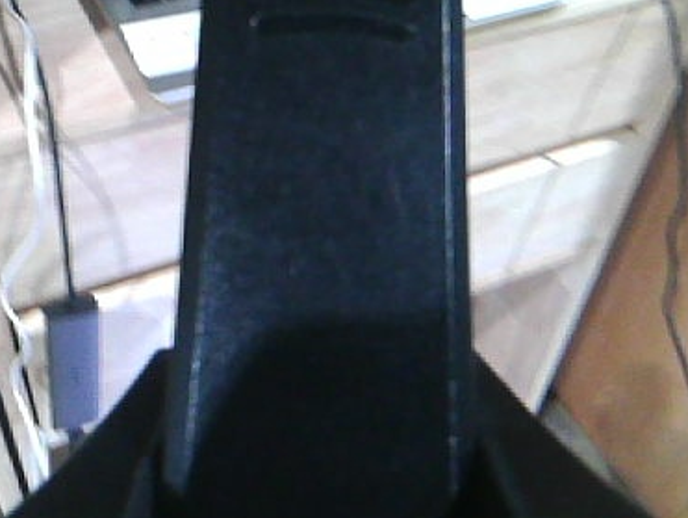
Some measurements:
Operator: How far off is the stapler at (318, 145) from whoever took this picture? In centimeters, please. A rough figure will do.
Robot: About 10 cm from the camera.
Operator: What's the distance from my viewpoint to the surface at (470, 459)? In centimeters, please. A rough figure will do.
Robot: I'd estimate 10 cm.
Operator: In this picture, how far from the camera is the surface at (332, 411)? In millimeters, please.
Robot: The depth is 95 mm.
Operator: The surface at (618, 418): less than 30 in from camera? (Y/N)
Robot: N
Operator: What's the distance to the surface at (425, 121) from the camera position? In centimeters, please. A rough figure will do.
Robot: Looks like 10 cm.
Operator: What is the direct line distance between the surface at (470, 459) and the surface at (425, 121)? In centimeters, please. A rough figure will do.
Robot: Straight line: 4 cm.
